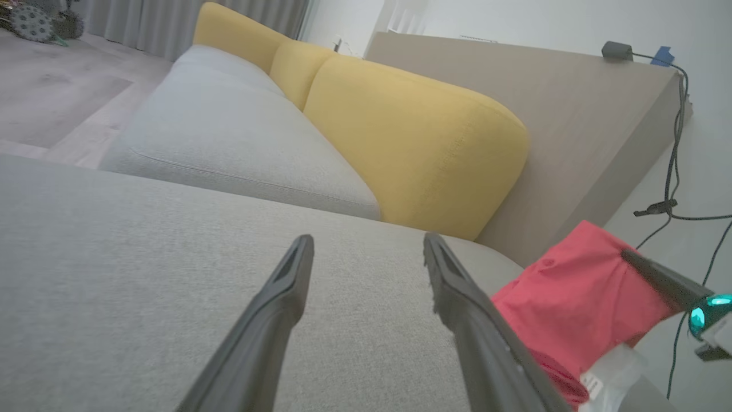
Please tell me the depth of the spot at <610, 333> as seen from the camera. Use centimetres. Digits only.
27.2
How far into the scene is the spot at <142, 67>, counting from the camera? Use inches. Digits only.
84.1
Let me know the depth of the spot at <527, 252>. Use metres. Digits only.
0.760
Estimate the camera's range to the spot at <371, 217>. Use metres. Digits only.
0.708
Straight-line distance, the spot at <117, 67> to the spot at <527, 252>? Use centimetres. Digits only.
268.8
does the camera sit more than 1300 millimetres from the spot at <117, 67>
yes
